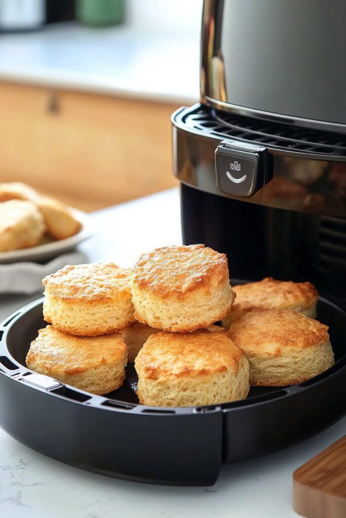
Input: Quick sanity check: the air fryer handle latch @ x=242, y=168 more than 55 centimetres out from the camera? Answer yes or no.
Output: yes
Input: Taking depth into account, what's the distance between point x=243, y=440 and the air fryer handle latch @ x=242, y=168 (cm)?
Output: 20.0
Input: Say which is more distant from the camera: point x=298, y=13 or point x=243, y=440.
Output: point x=298, y=13
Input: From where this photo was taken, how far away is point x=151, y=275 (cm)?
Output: 70.5
